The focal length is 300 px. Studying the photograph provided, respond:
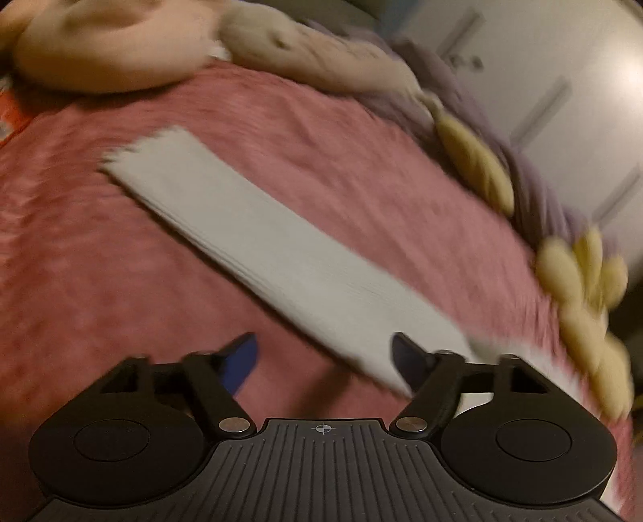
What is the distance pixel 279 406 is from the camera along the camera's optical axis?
5.16 inches

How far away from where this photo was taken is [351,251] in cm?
23.8

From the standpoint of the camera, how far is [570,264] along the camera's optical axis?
497 millimetres

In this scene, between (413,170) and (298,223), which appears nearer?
(298,223)

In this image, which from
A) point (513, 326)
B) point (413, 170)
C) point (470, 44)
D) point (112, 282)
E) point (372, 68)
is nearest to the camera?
point (112, 282)

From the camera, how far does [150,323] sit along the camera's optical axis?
12.2 centimetres

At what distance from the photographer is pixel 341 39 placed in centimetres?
48.7

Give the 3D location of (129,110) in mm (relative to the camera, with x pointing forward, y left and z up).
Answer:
(196, 168, 135)

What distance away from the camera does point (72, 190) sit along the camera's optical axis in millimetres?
131

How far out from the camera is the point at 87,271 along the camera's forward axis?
0.377ft

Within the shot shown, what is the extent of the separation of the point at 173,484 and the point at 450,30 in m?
2.498

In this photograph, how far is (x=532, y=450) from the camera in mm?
43

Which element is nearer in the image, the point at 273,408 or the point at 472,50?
the point at 273,408

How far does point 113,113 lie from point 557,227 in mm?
865

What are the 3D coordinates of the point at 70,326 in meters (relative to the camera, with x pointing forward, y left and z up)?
(0.097, 0.112, -0.027)

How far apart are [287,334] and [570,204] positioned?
87.53 inches

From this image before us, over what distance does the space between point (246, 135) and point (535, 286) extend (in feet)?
1.834
